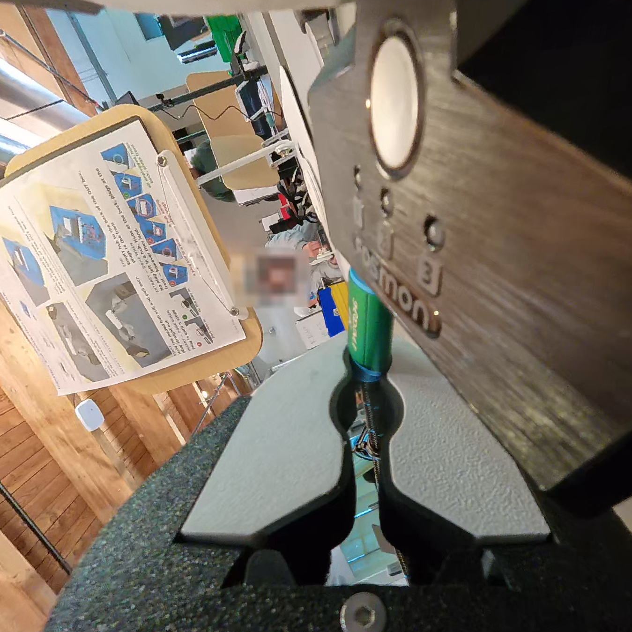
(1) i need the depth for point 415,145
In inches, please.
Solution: roughly 1.9 in
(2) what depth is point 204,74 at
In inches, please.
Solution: roughly 80.9 in
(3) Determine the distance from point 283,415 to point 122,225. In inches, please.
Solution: roughly 20.5 in
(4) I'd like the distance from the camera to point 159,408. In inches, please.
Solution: roughly 185.1 in
